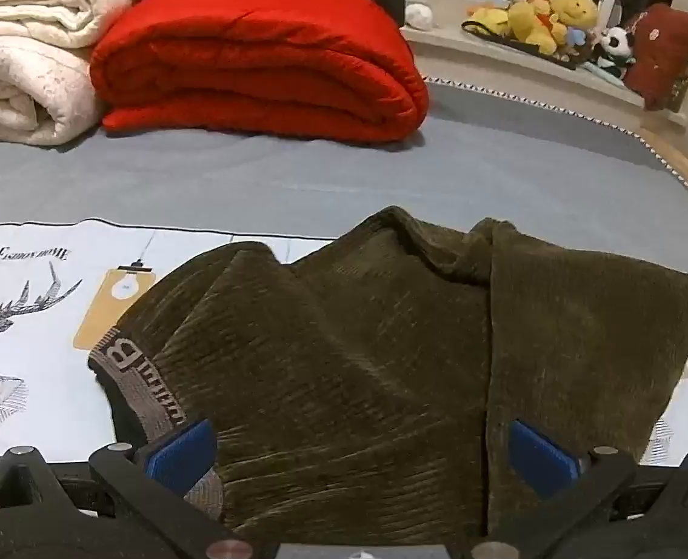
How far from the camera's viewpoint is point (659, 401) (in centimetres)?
32.4

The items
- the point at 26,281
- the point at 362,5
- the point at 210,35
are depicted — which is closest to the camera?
the point at 26,281

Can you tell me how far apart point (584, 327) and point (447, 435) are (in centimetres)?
16.1

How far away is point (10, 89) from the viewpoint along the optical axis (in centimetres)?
59.8

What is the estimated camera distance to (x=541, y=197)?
2.220ft

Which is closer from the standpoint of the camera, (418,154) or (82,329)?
(82,329)

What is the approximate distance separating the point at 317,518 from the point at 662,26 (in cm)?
151.3

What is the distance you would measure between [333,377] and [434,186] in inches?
16.06

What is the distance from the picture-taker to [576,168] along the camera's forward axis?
2.677 feet

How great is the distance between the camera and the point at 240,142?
698 mm

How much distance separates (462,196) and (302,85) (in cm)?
29.9

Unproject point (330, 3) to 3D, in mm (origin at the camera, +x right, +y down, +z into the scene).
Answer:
(-27, -457, 646)

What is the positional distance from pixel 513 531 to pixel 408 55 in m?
0.75

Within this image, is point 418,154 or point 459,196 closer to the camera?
point 459,196

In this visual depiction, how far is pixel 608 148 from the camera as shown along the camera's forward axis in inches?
37.92

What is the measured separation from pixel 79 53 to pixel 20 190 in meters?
0.28

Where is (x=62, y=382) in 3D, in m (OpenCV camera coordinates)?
(-0.242, 0.083, 0.323)

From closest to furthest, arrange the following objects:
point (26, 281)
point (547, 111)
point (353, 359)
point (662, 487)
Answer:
point (662, 487), point (353, 359), point (26, 281), point (547, 111)

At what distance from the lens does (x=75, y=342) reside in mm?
358

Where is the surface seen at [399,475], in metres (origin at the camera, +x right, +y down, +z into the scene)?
(0.036, 0.132, 0.283)

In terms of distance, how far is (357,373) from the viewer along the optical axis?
330 millimetres

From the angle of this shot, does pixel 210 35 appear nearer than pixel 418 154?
Yes

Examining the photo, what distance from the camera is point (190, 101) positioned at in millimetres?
684
